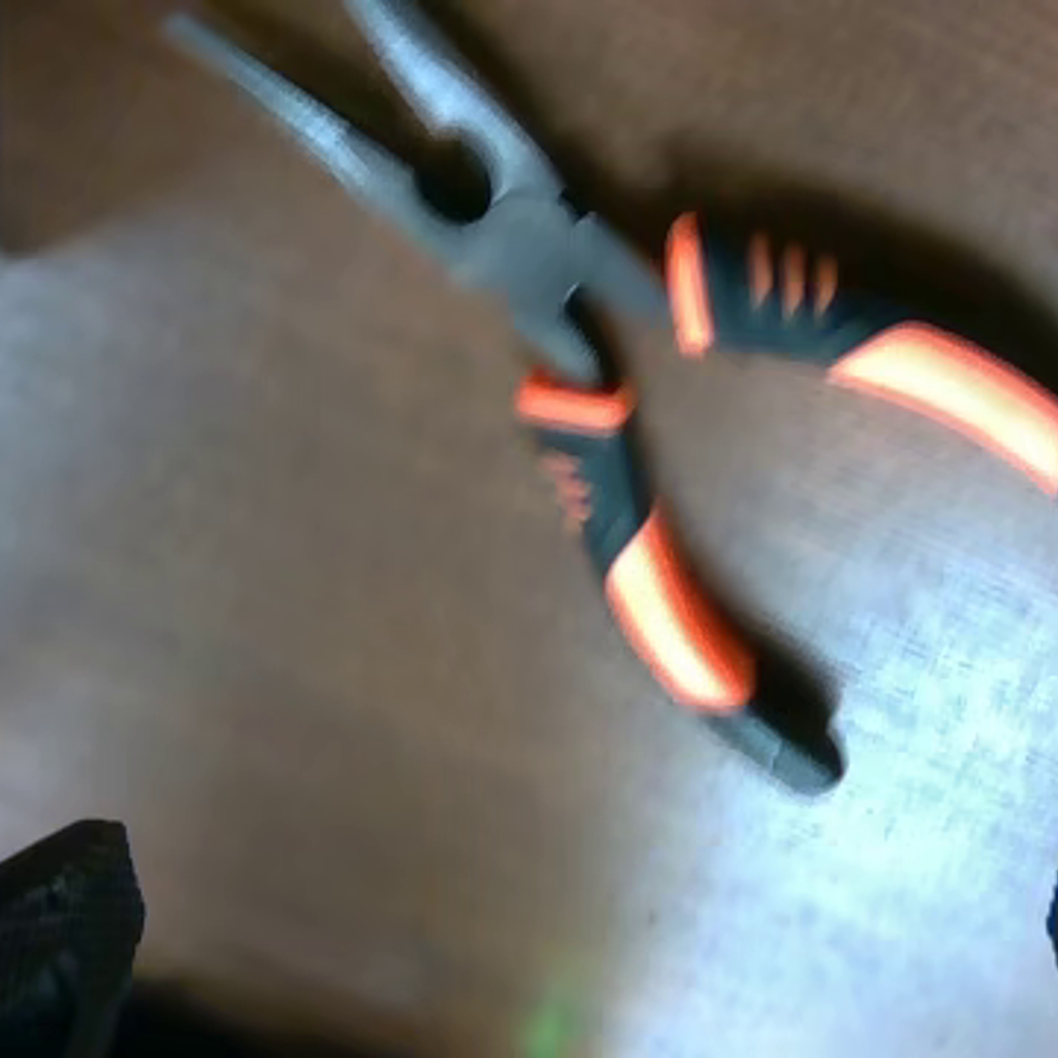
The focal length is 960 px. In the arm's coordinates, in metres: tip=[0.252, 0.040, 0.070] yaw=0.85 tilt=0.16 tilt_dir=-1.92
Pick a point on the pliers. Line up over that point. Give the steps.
Pliers: at (756, 298)
Going straight down, the gripper lands at: (658, 545)
Gap right in the picture ≈ 0.012 m
Gap up in the picture ≈ 0.041 m
Picture right, in the arm's axes = (cos(yaw), sin(yaw)) = (cos(0.85), sin(0.85)) = (0.660, 0.751)
Picture up, in the arm's axes = (-sin(yaw), cos(yaw)) = (-0.751, 0.660)
Move = gap right · picture right + gap up · picture up = 0.012 · (0.660, 0.751) + 0.041 · (-0.751, 0.660) = (-0.023, 0.036) m
Target = tip + move = (0.252, 0.040) + (-0.023, 0.036) = (0.229, 0.076) m
Length of the move = √((-0.023)² + 0.036²) = 0.043 m
Lined up before moving (within 0.02 m)? 0.043 ≥ 0.02, so no
